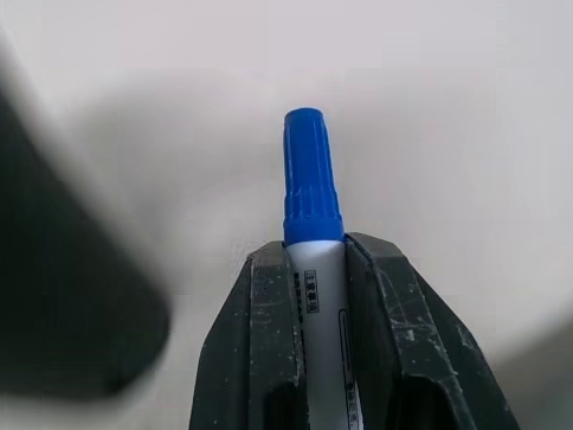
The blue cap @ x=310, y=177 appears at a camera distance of 10.3 centimeters.
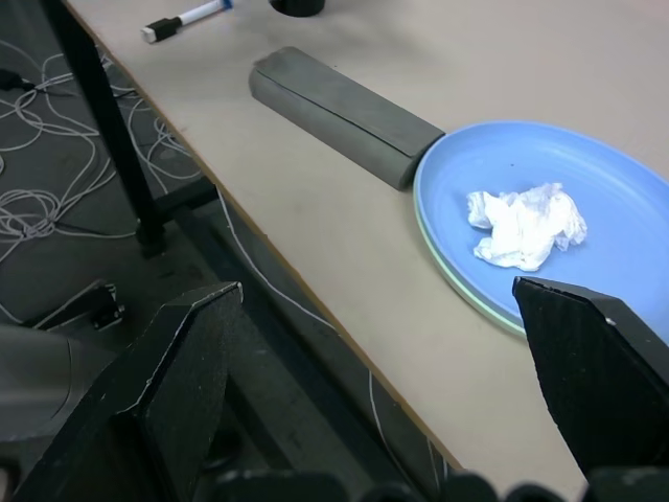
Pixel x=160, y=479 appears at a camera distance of 6.1 centimeters.
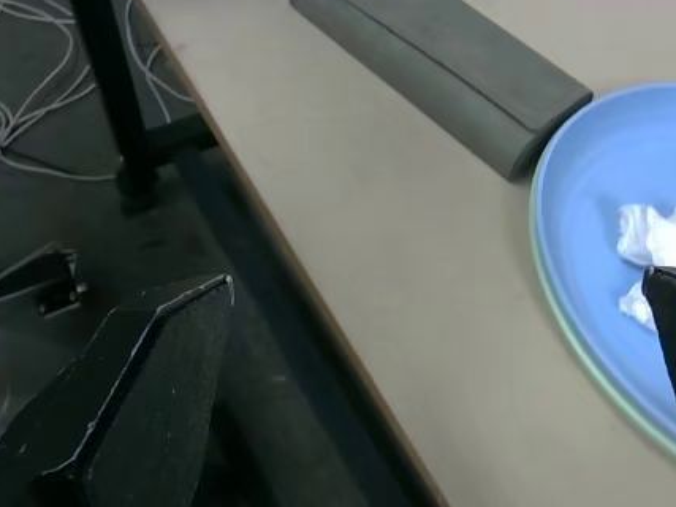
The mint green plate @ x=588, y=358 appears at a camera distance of 21.0 centimeters.
